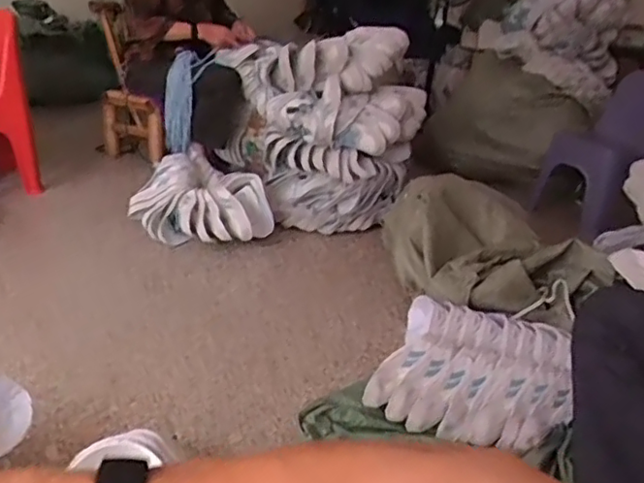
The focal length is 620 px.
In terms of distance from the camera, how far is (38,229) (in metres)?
1.81

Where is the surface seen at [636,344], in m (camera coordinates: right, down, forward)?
(0.434, 0.142, 0.857)

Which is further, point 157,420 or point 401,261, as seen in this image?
point 401,261

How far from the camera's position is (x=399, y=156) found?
195.1 cm

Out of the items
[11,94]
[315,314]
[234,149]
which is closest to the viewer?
[315,314]

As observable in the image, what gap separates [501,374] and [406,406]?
7.32 inches

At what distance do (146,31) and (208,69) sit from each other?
0.834ft

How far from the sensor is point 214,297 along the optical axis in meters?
1.55

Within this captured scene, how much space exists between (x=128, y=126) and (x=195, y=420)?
1491mm

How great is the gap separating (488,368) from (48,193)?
154.9 cm

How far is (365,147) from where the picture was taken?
1824 mm

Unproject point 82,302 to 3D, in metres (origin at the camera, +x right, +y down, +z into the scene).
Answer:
(-0.562, 0.142, 1.462)

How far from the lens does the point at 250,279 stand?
1.66m

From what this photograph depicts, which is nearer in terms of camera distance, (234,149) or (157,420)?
(157,420)

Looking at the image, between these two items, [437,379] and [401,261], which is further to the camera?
[401,261]

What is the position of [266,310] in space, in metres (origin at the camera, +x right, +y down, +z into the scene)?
(-0.137, 0.170, 1.524)

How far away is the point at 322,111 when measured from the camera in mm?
1812

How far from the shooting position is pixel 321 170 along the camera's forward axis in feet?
6.12

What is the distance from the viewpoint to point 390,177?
1.97m

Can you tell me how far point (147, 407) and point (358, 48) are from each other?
1136 mm

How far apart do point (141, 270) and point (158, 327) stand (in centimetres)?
28.1

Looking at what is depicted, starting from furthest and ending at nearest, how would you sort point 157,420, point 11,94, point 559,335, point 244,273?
1. point 11,94
2. point 244,273
3. point 559,335
4. point 157,420

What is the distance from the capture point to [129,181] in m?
2.42
